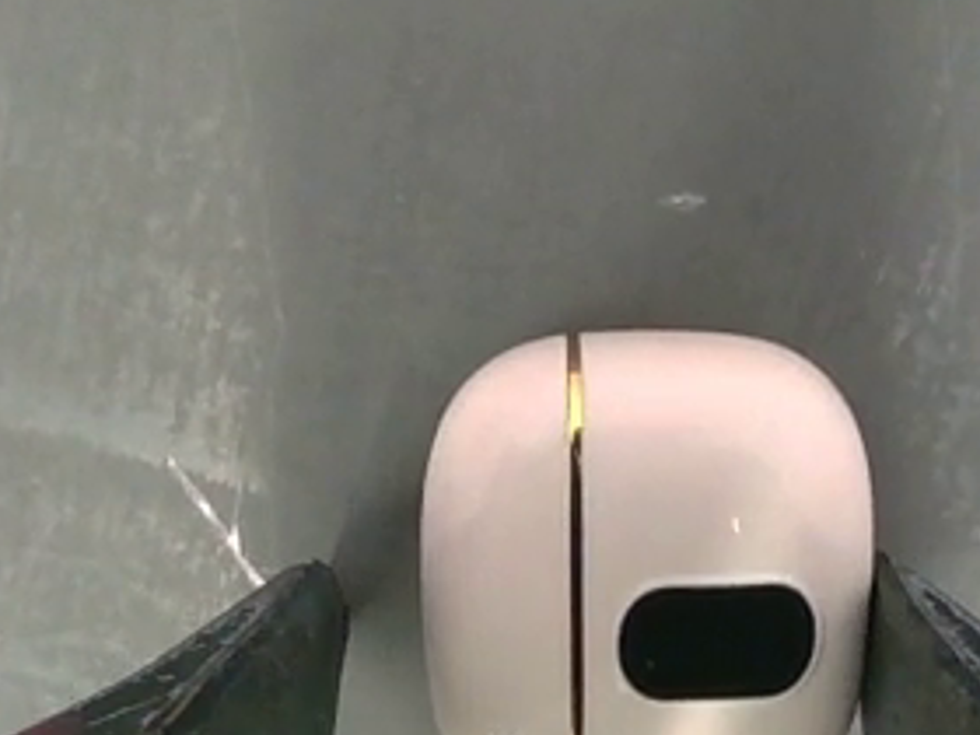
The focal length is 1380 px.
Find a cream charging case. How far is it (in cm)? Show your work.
Location: (645, 498)
Edges: (425, 586), (869, 586)
Apparent size = 869 - 425 = 444 px
True size: about 4.4 cm
Depth = focal length * true size / apparent size = 1380 * 4.4 / 444 = 13.7 cm
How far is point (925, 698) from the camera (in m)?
0.115
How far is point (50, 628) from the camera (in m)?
0.152
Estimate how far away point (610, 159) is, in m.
0.140
